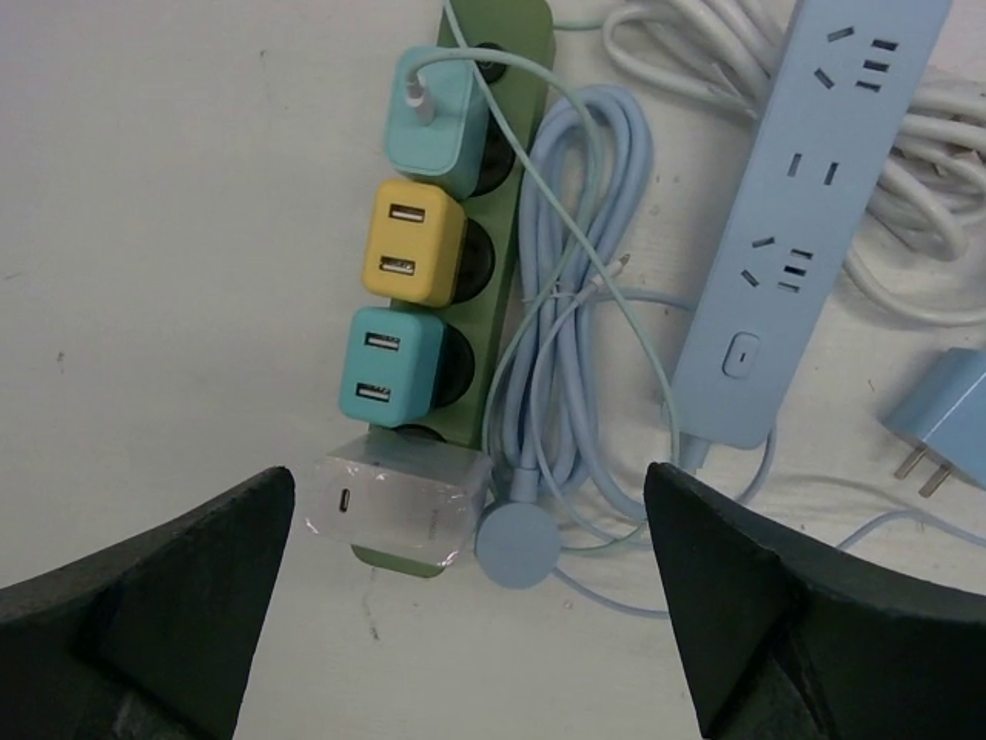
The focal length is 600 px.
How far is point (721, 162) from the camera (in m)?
0.261
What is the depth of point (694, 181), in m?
0.263
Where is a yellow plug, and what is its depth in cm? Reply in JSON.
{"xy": [419, 224], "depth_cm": 20.3}
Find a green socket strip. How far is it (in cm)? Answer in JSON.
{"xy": [512, 23], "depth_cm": 24.0}
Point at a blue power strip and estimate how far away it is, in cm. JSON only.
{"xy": [857, 54], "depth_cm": 19.6}
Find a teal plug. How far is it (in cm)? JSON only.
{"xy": [439, 153], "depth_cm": 20.3}
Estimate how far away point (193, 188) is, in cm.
29.1
